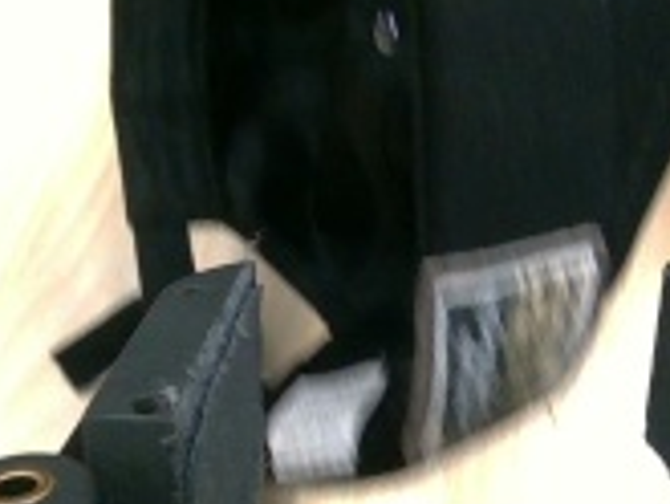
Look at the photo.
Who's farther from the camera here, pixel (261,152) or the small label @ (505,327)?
pixel (261,152)
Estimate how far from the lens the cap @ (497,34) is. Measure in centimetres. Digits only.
11.9
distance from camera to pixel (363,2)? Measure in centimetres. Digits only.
20.5
